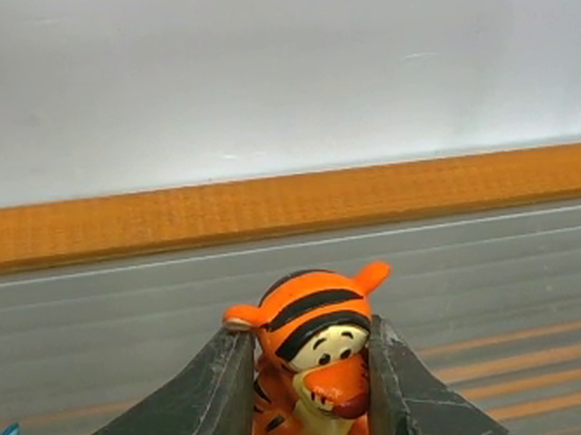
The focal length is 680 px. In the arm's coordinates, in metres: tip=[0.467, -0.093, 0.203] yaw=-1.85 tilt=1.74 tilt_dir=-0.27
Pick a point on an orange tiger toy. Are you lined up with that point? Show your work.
Orange tiger toy: at (313, 319)
Spot straight below the gripper: (308, 337)
Offset right in the image ≈ 0.000 m
Offset up in the image ≈ -0.011 m, after correcting for the viewing angle (in raw pixels, the point is above the landing spot)
Image right, in the arm's axes = (cos(yaw), sin(yaw)) = (cos(-1.85), sin(-1.85)) = (-0.276, -0.961)
Image up, in the arm's axes = (-sin(yaw), cos(yaw)) = (0.961, -0.276)
Move = offset right · image right + offset up · image up = 0.000 · (-0.276, -0.961) + (-0.011) · (0.961, -0.276) = (-0.011, 0.003) m
New position = tip + move = (0.467, -0.093) + (-0.011, 0.003) = (0.456, -0.090) m
Distance to move = √((-0.011)² + 0.003²) = 0.011 m
Lined up (within 0.02 m)? 0.011 < 0.02, so yes
